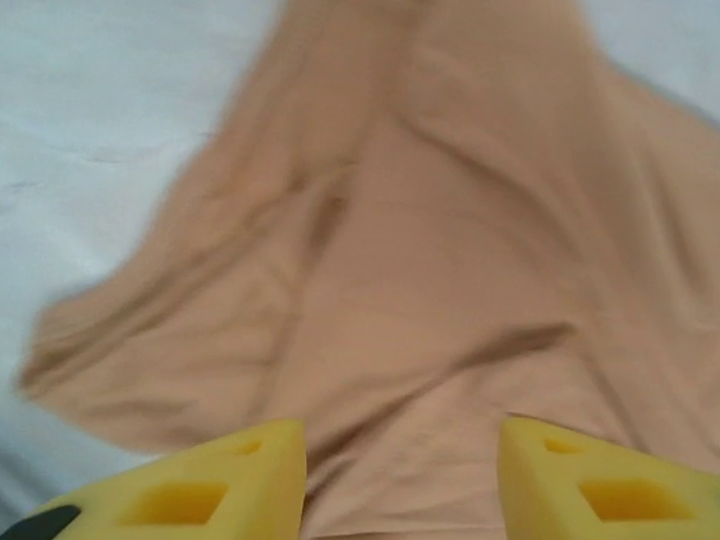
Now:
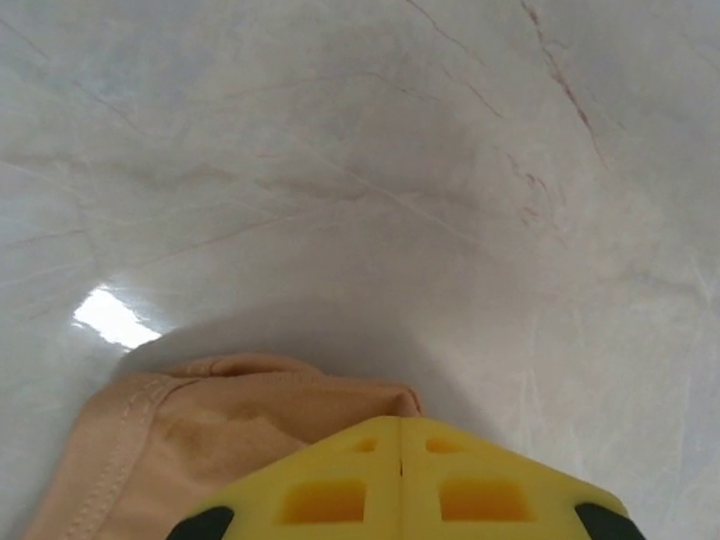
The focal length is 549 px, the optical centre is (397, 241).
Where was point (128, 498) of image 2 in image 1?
[324, 21]
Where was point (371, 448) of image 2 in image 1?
on the gripper
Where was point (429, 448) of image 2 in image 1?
on the gripper
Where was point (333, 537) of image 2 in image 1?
on the gripper
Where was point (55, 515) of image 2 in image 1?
[282, 39]
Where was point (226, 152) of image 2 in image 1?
out of view
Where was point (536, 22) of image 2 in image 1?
out of view
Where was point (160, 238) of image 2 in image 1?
out of view
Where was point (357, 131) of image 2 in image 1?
out of view
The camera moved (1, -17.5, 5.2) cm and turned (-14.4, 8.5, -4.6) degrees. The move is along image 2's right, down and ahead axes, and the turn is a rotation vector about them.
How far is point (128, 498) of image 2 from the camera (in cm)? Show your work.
Same point in image 1: (324, 21)
Lens distortion: small
With the camera's turn undone = (324, 21) rotated by (14.4, -8.5, 4.6) degrees = (248, -183)
Shift in y = -183 − 498 = -681 px
Pixels from centre = -183 − 241 = -424 px
Depth = (focal length × move down − pixels from centre × move ahead) ÷ shift = (549 × (-17.5) − (-424) × 5.2) ÷ (-681) = (-9607.5 − (-2204.8)) ÷ (-681) = -7402.7 ÷ (-681) = 10.9 cm
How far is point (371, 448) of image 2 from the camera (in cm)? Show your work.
Same point in image 1: it moves with the camera, so can't triangulate
Depth by eye ≈ 8.0 cm
